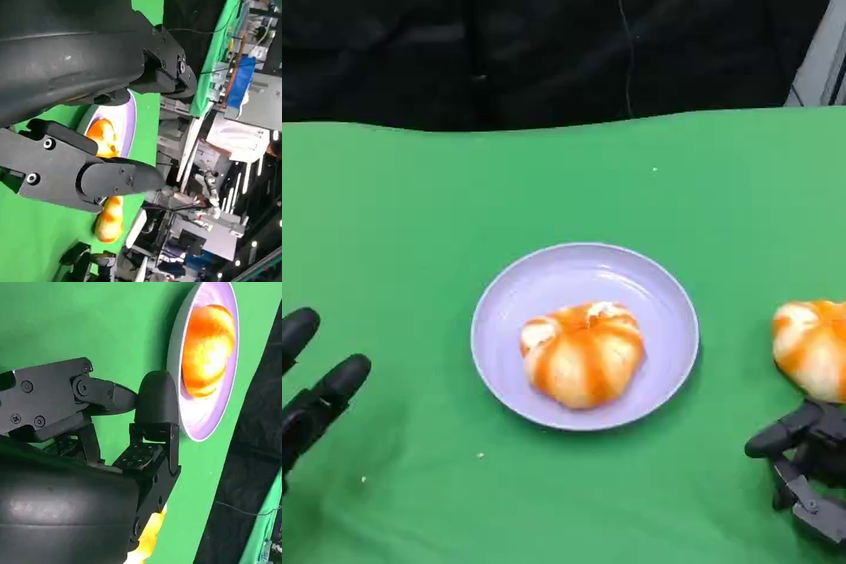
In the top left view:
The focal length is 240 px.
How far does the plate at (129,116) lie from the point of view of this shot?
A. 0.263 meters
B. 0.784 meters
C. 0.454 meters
C
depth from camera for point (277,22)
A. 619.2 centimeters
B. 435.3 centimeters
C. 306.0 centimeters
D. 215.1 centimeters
D
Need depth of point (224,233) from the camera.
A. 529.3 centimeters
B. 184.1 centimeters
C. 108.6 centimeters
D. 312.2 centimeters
D
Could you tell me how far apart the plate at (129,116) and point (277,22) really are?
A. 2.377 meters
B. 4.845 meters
A
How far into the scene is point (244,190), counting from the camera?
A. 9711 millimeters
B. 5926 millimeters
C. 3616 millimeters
B
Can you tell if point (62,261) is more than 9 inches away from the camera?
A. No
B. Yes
B
